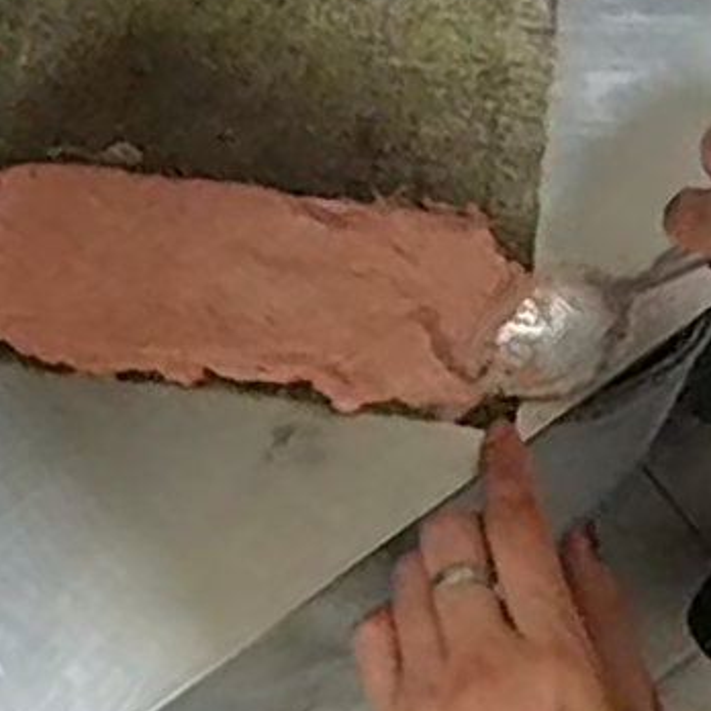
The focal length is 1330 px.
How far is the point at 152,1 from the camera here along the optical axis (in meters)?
0.467

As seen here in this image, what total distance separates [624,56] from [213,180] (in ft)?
0.492

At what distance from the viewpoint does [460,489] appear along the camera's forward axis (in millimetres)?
426

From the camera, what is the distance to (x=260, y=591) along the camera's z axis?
42.5 centimetres

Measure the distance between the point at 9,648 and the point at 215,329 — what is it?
11.8 cm

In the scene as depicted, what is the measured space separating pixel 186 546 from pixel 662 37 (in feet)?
0.784

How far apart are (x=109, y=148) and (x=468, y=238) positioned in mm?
127

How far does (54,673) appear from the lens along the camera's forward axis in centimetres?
41.9

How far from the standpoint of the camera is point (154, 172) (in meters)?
0.455

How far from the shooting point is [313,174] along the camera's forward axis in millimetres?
454

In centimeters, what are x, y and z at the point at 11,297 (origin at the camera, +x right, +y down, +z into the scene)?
(-11.3, -1.9, 43.5)

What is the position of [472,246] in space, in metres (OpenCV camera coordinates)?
(0.038, -0.036, 0.437)

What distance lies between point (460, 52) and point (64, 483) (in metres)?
0.200

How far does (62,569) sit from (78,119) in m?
0.153

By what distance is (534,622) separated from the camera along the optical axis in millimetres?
384

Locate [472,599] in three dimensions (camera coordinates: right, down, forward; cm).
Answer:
(3.4, 7.0, 39.0)

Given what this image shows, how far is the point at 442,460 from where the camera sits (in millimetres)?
428

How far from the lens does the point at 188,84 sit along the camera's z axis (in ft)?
1.518
